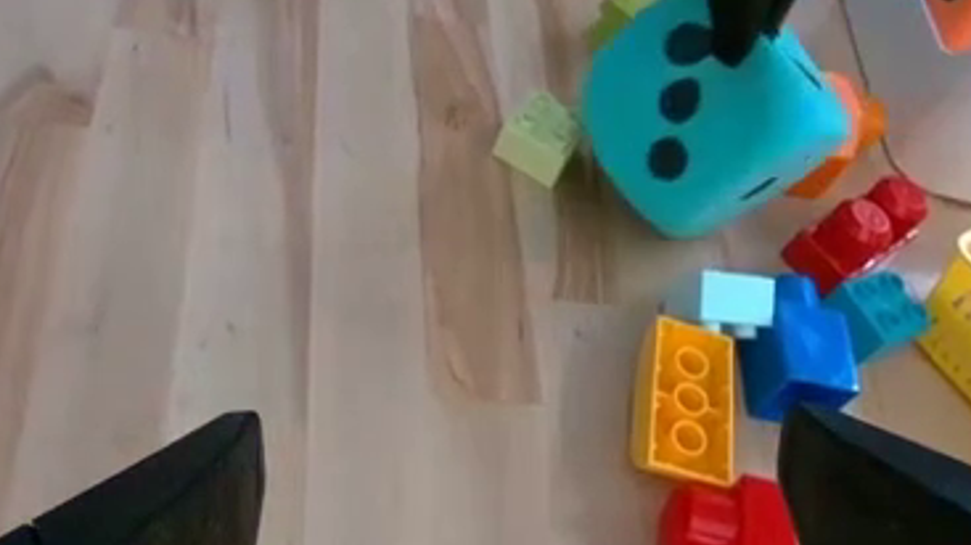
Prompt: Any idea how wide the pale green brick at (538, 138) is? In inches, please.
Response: approximately 1.2 inches

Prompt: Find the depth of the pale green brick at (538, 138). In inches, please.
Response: approximately 15.0 inches

